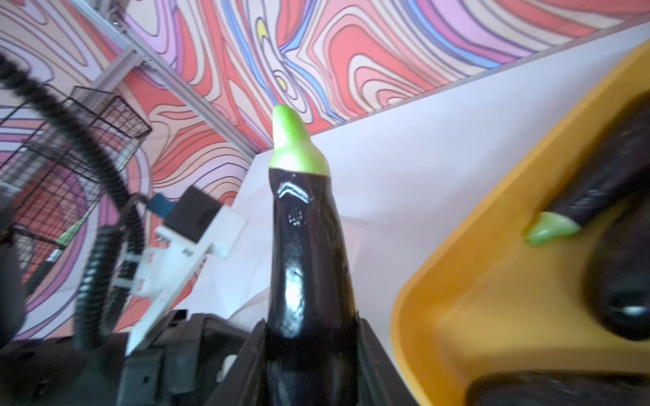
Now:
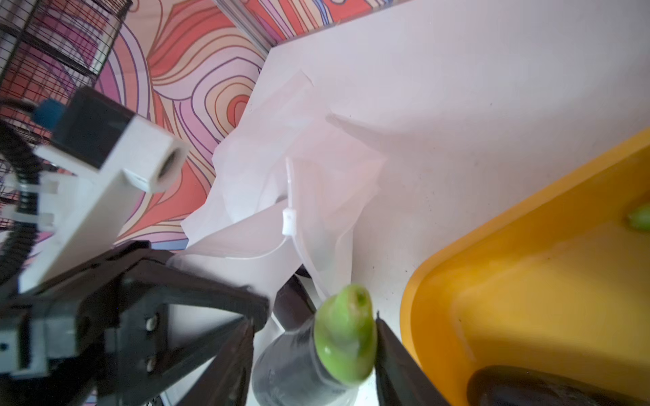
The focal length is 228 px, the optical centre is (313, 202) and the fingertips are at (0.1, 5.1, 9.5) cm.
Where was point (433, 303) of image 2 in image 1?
[417, 327]
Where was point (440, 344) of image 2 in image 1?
[431, 365]
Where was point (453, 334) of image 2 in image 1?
[438, 355]
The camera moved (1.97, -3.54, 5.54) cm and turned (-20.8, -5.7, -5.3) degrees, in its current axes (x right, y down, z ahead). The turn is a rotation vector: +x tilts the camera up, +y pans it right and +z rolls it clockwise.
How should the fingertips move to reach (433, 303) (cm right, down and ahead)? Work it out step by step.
Match in image 1: (417, 327)
Lens distortion: small
Corrected for the turn = (417, 327) rotated by (20.8, 5.7, 5.3) degrees = (423, 246)
Shift in y = 246 - 303 = -57 px
Pixels from centre = 246 - 202 = 44 px
Depth = (focal length × move down - pixels from centre × move ahead) / shift = (228 × (-3.54) - 44 × 5.54) / (-57) = (-807.12 - 243.76) / (-57) = -1050.88 / (-57) = 18.4 cm
Right of the camera ≈ 9.7 cm
Down from the camera ≈ 7.6 cm
From the fingertips = (right, down, depth) - fingertips = (9.7, 7.6, 18.4) - (0.1, 5.1, 9.5) = (9.6, 2.5, 8.9) cm
Would the fingertips close on that exact spot? no
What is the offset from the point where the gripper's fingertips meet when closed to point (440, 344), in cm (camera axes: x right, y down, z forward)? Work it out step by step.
Match in image 1: (431, 365)
Lens distortion: small
Corrected for the turn = (431, 365) rotated by (20.8, 5.7, 5.3) degrees = (427, 276)
Shift in y = 276 - 344 = -68 px
Pixels from centre = 276 - 202 = 74 px
Depth = (focal length × move down - pixels from centre × move ahead) / shift = (228 × (-3.54) - 74 × 5.54) / (-68) = (-807.12 - 409.96) / (-68) = -1217.08 / (-68) = 17.9 cm
Right of the camera ≈ 10.0 cm
Down from the camera ≈ 10.4 cm
From the fingertips = (right, down, depth) - fingertips = (10.0, 10.4, 17.9) - (0.1, 5.1, 9.5) = (9.9, 5.3, 8.4) cm
Would the fingertips close on that exact spot? no
